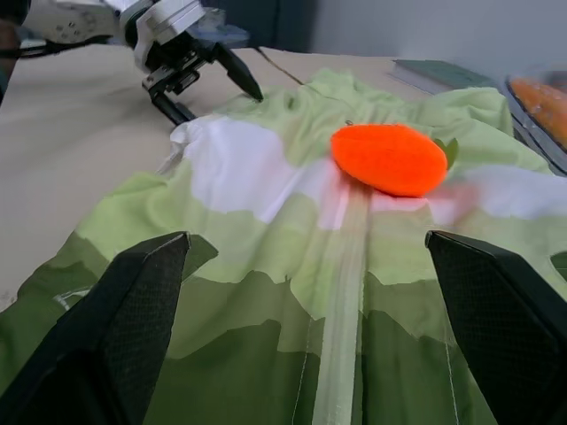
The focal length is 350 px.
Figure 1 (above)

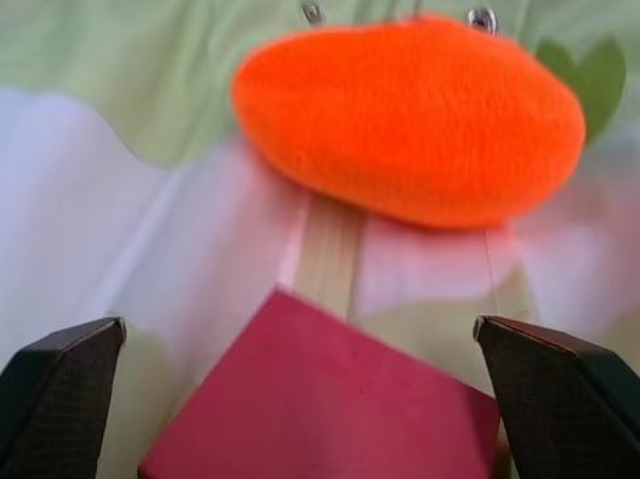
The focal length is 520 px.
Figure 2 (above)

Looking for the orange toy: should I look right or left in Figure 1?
right
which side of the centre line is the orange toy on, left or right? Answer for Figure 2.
right
